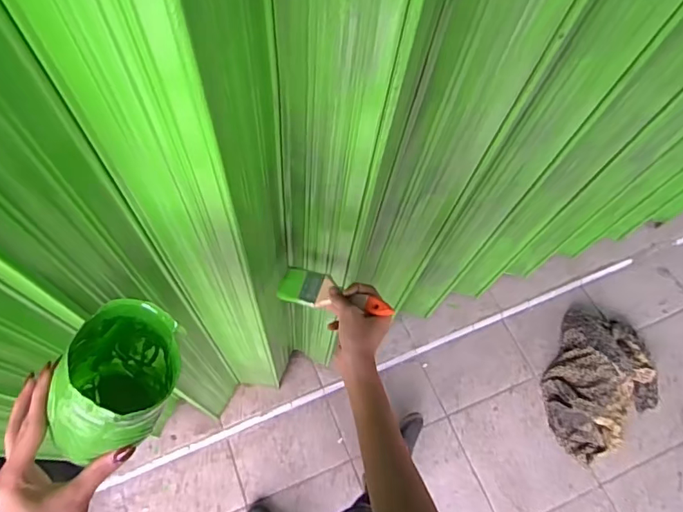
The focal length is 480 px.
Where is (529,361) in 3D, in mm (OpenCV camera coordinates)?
(521, 289, 1438)

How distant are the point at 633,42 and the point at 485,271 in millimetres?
804

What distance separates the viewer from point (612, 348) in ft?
4.540

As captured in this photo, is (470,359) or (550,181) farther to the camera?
(470,359)

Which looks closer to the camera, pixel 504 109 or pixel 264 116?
pixel 264 116

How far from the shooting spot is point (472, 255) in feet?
3.432

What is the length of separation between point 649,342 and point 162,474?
1.380 meters

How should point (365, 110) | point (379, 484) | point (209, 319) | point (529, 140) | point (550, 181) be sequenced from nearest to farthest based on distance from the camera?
1. point (365, 110)
2. point (379, 484)
3. point (529, 140)
4. point (209, 319)
5. point (550, 181)

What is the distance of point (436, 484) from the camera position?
1.301 metres

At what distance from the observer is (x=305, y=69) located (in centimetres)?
39.7

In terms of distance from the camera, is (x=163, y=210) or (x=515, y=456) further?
(x=515, y=456)

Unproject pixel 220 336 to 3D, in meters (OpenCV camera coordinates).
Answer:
(-0.221, 0.140, 0.855)

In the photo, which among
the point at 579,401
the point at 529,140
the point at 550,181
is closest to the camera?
the point at 529,140

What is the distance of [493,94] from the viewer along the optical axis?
0.497m

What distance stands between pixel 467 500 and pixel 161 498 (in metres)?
0.763

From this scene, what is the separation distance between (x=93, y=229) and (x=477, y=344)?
121.9 centimetres

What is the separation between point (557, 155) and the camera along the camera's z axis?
706 millimetres

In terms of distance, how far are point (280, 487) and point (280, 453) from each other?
0.077 meters

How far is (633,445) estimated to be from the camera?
136.2 centimetres

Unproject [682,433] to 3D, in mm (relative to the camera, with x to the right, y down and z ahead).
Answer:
(880, 454, 1389)

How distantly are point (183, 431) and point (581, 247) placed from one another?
4.027 feet

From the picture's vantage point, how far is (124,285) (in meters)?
0.520

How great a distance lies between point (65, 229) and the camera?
39.4 cm
